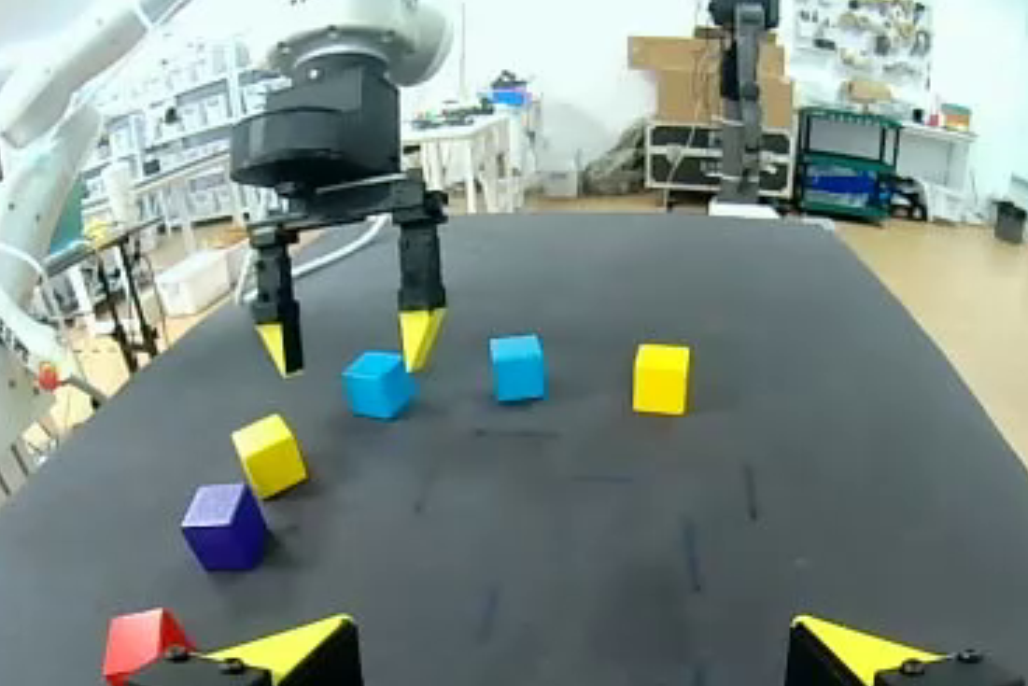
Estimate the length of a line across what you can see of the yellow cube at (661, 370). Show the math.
Physical span ≈ 4.1 cm
Opposite edges: (661, 345), (661, 415)
Span in the image = 415 − 345 = 70 px
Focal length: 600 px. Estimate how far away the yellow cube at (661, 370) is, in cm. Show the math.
Distance = focal length × physical span / span in the image = 600 × 4.1 / 70 = 35.1 cm
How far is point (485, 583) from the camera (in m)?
0.240
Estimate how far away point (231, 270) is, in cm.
278.7
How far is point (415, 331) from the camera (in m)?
0.320
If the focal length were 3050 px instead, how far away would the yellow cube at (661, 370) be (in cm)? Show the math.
Distance = focal length × physical span / span in the image = 3050 × 4.1 / 70 = 178.6 cm
